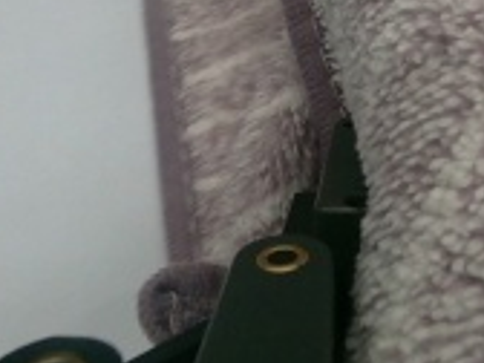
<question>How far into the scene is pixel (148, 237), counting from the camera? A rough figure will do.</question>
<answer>0.14 metres</answer>
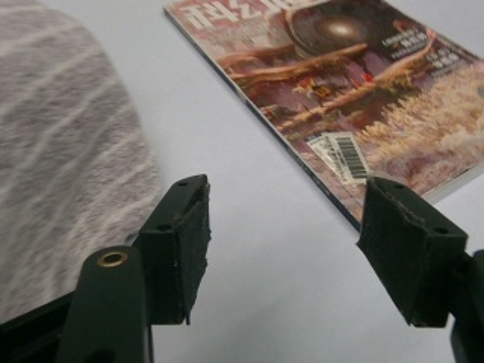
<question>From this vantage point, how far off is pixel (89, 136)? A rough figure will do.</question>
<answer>0.14 metres</answer>
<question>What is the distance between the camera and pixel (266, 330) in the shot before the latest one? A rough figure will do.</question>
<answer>0.06 metres</answer>
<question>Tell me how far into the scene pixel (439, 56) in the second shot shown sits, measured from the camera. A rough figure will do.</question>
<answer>0.25 metres</answer>
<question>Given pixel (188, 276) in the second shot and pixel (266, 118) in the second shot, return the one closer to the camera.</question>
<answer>pixel (188, 276) in the second shot</answer>
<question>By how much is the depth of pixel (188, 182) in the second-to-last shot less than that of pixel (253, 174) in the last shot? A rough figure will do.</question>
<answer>0.05 metres</answer>
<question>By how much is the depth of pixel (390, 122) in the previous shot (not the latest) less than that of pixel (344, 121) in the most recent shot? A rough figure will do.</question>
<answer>0.13 metres</answer>
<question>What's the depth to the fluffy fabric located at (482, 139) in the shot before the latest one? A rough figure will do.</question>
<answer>0.06 metres</answer>
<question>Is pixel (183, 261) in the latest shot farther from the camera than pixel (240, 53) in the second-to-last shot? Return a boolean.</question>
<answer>false</answer>
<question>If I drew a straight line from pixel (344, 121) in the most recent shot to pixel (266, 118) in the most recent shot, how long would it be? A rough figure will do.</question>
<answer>0.05 metres</answer>
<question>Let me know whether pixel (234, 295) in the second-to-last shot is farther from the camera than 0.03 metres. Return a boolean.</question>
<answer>true</answer>
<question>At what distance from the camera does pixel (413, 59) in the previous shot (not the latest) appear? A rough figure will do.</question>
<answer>0.07 metres</answer>
